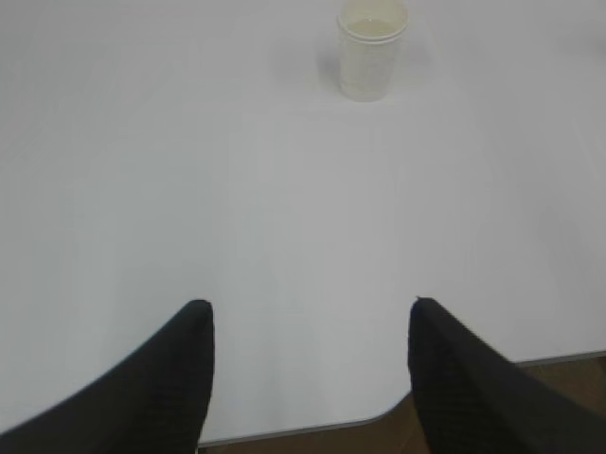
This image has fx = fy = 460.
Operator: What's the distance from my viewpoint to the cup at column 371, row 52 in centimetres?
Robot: 39.2
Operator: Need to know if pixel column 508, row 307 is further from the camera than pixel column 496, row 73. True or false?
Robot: false
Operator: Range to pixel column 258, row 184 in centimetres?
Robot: 38.8
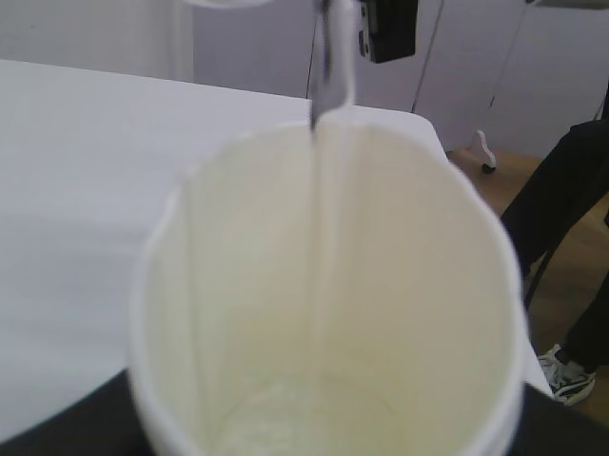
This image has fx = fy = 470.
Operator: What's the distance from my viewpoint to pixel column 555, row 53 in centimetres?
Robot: 158.4
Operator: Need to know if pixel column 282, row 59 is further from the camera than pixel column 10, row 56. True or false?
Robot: true
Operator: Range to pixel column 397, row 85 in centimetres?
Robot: 154.3
